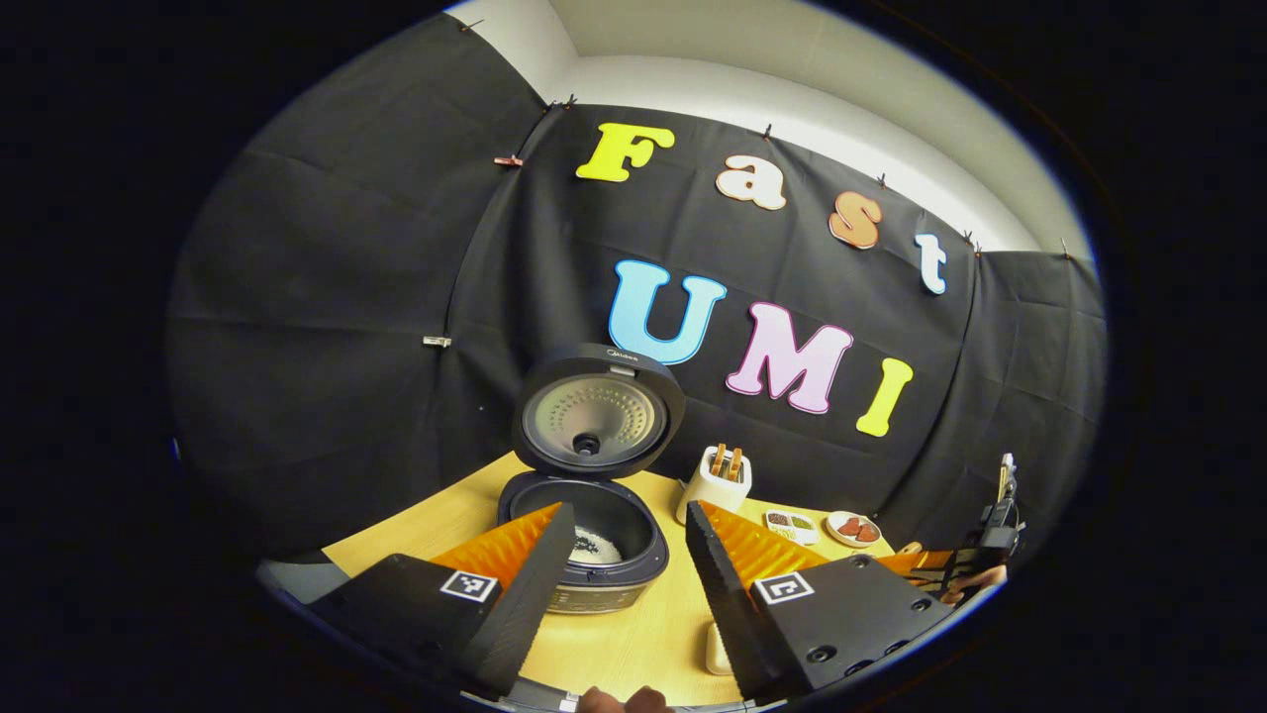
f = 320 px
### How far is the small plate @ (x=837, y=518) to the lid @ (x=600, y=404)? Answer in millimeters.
854

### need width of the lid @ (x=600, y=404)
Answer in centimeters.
22

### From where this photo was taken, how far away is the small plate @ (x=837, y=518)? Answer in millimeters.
720

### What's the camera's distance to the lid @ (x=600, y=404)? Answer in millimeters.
421

